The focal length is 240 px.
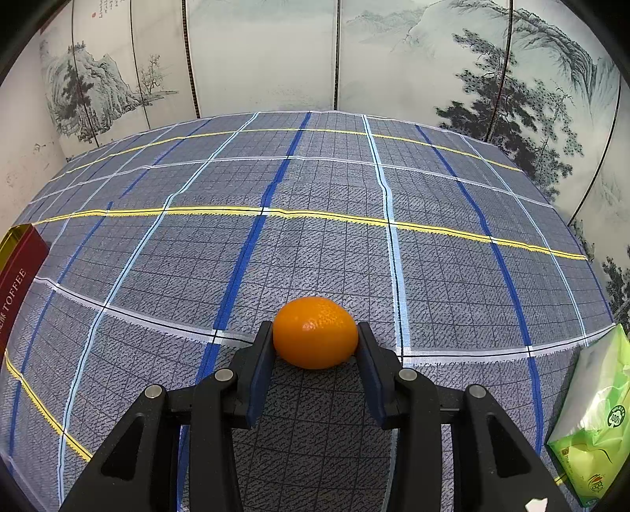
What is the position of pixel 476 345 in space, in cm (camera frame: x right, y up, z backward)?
(10.0, -4.7, -11.8)

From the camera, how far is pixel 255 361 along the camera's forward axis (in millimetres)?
82

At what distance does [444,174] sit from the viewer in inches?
9.87

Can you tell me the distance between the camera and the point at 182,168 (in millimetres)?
258

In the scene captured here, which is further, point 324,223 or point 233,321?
point 324,223

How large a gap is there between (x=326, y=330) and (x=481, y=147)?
493 mm

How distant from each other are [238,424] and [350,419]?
5.9cm

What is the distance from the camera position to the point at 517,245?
17.5 cm

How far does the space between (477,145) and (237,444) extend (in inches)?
21.85

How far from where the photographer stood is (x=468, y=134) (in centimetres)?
54.0

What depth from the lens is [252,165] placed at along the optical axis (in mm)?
249

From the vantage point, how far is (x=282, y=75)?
1.894 ft

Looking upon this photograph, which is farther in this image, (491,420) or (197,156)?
(197,156)

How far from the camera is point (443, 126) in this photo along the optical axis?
564 mm

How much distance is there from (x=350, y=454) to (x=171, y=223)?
0.711 ft

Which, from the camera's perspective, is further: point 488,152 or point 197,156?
point 488,152

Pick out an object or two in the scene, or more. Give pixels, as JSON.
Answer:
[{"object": "green tissue pack", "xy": [595, 425]}]

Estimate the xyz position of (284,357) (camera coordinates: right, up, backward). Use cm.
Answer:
(-1.3, -3.9, -10.2)
